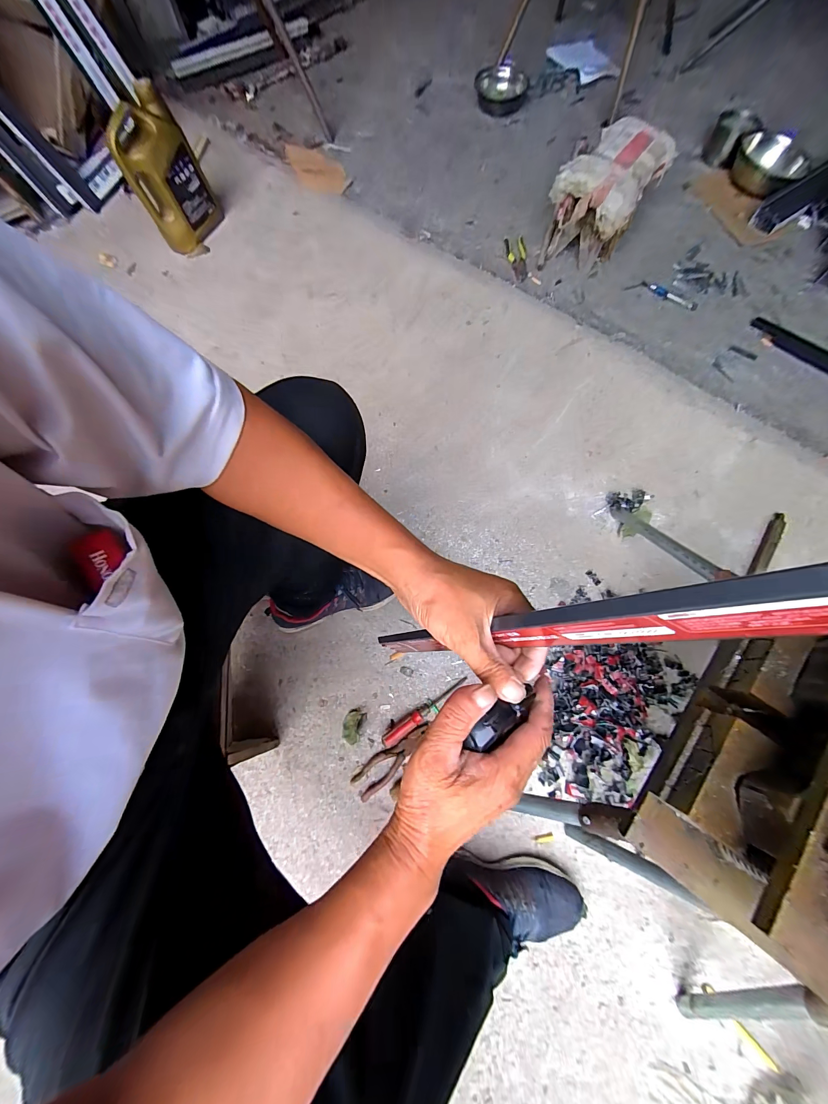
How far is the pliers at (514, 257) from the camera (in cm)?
108.2
